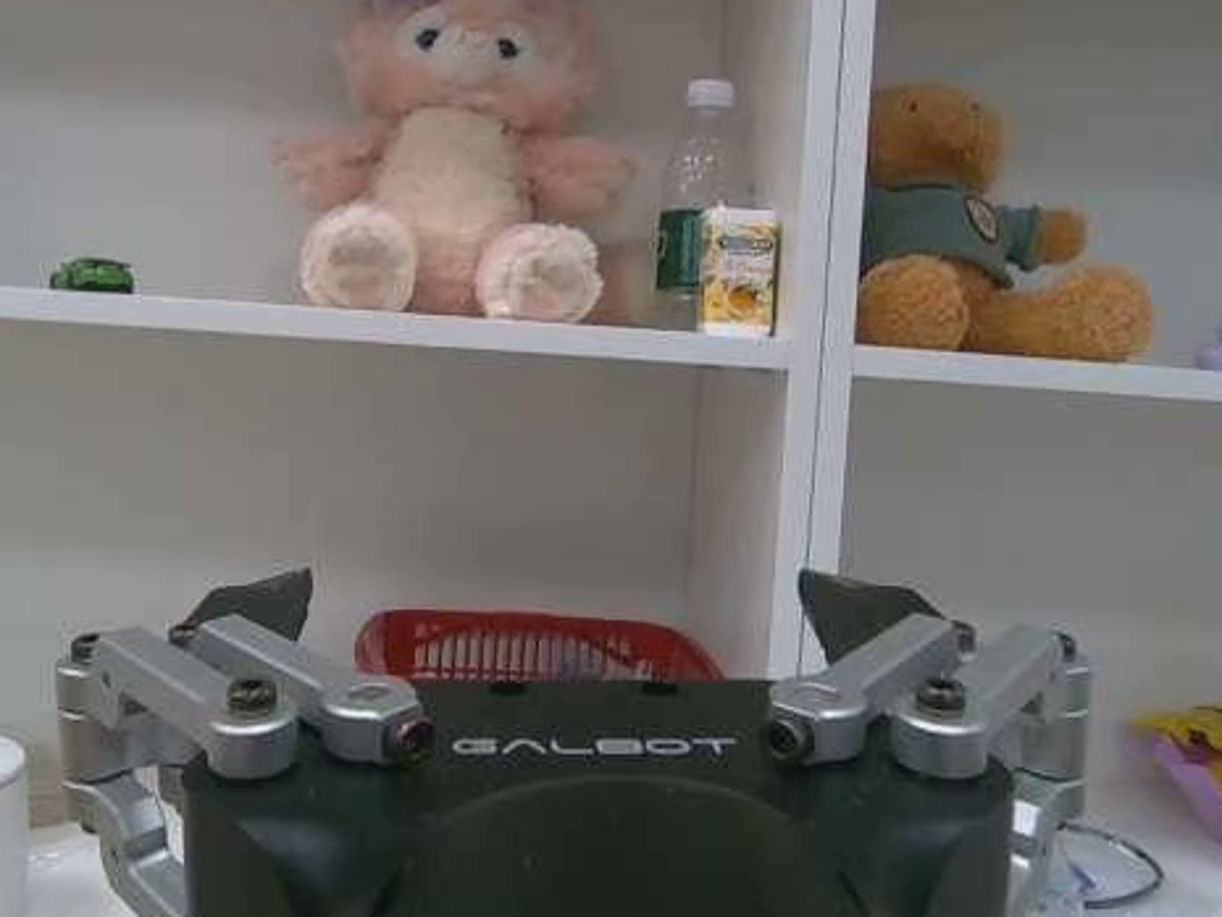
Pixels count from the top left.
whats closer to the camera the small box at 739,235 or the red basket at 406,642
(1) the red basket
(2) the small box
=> 2
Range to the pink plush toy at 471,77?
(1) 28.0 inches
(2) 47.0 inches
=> 1
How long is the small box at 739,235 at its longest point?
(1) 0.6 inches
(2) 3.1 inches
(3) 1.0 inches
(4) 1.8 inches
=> 2
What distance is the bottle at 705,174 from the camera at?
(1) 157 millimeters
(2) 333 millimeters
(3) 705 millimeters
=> 3
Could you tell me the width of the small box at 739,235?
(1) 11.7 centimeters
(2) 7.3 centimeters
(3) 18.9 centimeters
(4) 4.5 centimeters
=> 4
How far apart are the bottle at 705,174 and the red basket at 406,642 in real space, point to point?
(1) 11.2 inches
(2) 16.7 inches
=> 2
